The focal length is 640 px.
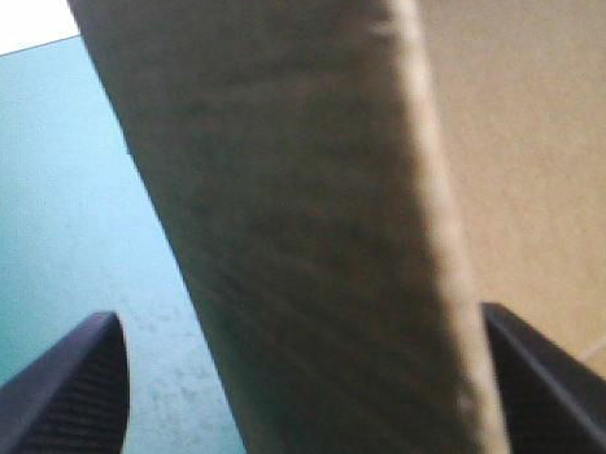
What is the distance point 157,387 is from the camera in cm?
40.1

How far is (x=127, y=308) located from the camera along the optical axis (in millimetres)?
420

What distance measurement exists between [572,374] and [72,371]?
0.070 m

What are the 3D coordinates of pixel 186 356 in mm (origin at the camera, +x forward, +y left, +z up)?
(412, 74, -81)

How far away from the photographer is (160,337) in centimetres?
41.4

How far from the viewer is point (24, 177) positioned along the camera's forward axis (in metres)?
0.450

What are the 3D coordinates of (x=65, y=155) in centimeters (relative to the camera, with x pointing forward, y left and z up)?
(46.4, 17.3, 5.3)

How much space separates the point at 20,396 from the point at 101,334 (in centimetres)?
2.0

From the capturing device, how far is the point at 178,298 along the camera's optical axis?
0.428 meters

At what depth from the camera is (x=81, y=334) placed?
10.6 centimetres

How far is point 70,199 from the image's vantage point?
0.448 m

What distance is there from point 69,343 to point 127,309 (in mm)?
328

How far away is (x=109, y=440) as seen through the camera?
11.0 cm

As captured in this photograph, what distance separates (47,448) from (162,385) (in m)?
0.328

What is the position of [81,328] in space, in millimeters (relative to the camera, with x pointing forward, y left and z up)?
(105, 36, -16)

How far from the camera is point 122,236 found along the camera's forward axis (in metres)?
0.441

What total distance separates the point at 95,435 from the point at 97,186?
376 millimetres

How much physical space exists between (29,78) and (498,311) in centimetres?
46.7
